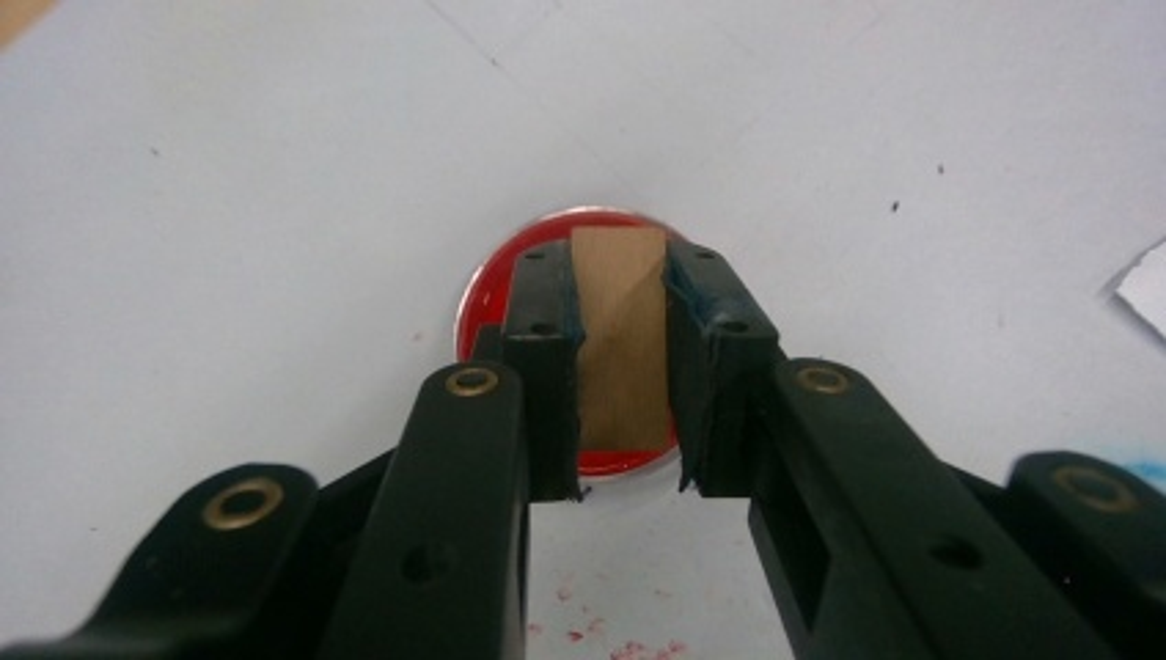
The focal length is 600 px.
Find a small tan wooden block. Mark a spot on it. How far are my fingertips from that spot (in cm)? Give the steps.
Where the fingertips would meet: pixel (609, 304), depth ≈ 10.8 cm
Small tan wooden block: pixel (617, 254), depth ≈ 10.6 cm
Ahead = object depth − fingertip depth = 10.6 − 10.8 = -0.2 cm
Right of the fingertips ≈ 0.1 cm
Down from the fingertips ≈ -0.9 cm
Total distance = √(ahead² + right² + down²) = √((-0.2)² + 0.1² + (-0.9)²) = 0.9 cm
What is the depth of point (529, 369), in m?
0.083
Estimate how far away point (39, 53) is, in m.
0.231
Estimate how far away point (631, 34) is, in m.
0.200
